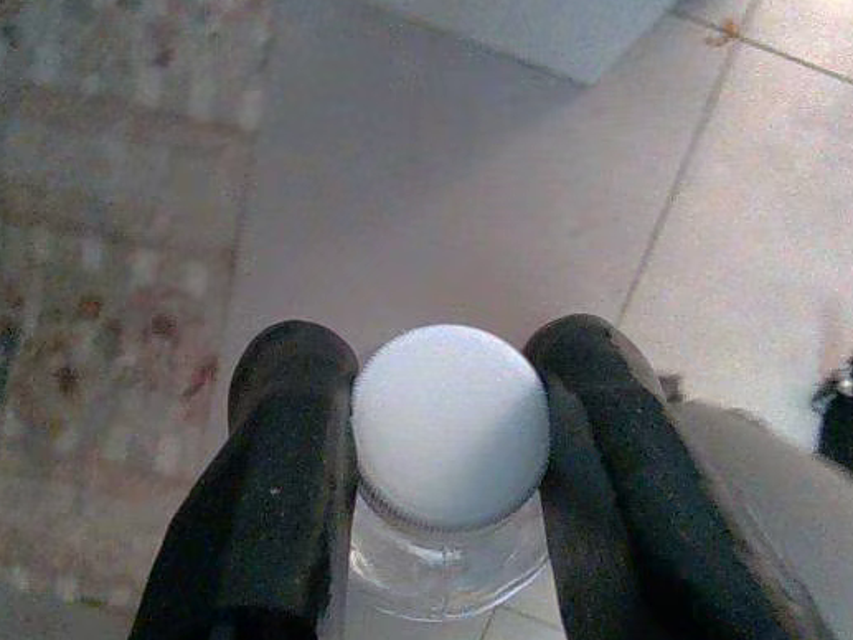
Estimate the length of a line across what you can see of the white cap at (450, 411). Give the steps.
Actual size ≈ 2.6 cm
Edge pixels: (450, 325), (450, 528)
Apparent size = 528 - 325 = 203 px
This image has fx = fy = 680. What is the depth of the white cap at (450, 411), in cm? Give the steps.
Depth = focal length × actual size / apparent size = 680 × 2.6 / 203 = 8.7 cm
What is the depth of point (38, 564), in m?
0.704
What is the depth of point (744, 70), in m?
0.623
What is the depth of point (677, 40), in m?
0.622
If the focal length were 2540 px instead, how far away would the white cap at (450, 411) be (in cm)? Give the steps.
Depth = focal length × actual size / apparent size = 2540 × 2.6 / 203 = 32.5 cm
